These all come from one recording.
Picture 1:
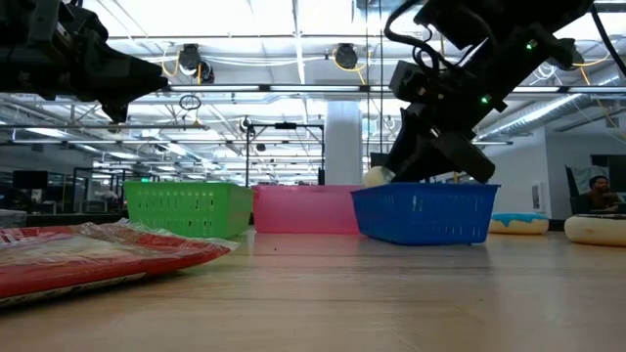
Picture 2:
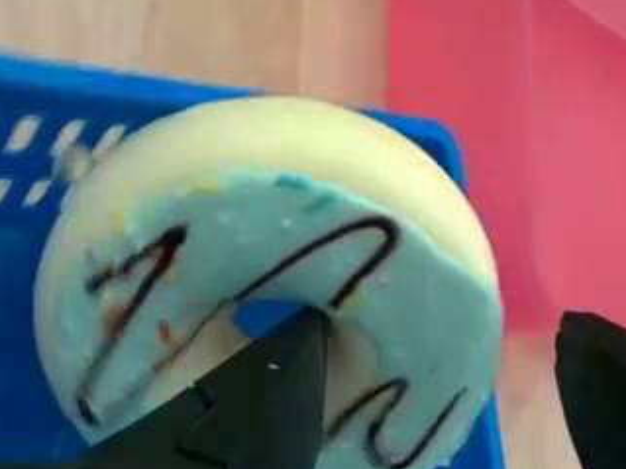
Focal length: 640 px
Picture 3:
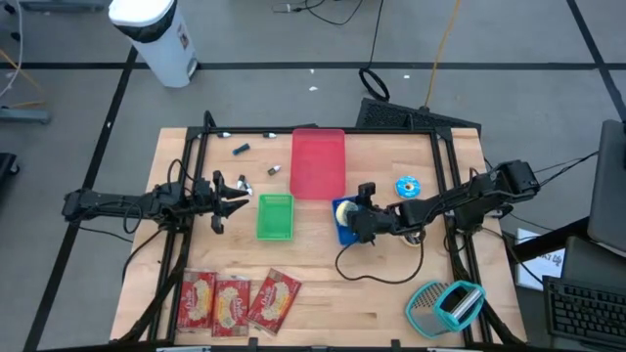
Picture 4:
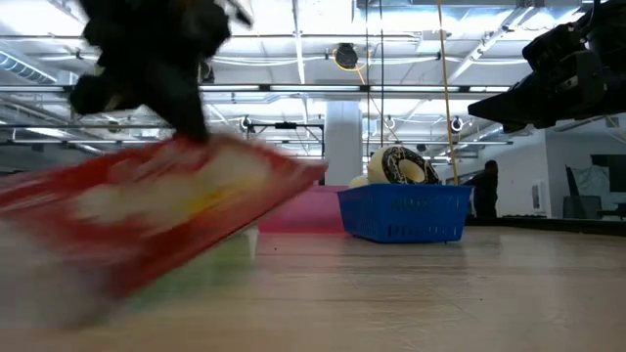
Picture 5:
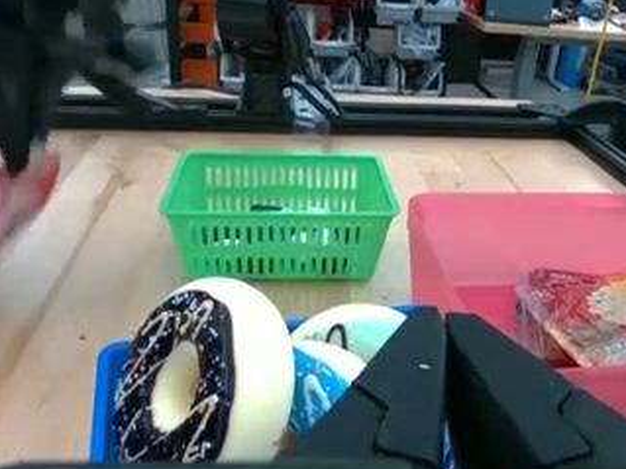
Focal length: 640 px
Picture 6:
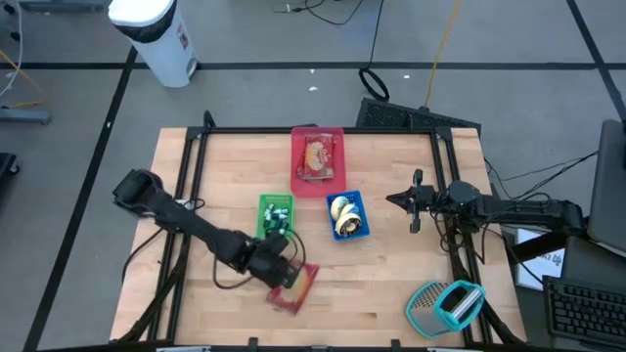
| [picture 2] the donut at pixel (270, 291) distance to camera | 101 mm. |
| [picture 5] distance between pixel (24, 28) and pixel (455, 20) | 2389 mm. |
